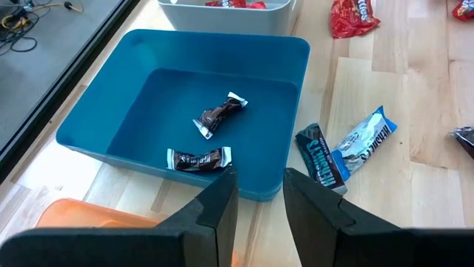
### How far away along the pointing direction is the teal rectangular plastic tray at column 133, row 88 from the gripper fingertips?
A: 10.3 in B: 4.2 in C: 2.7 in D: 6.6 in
A

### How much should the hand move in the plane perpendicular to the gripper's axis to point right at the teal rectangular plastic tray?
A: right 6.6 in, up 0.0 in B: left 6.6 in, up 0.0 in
B

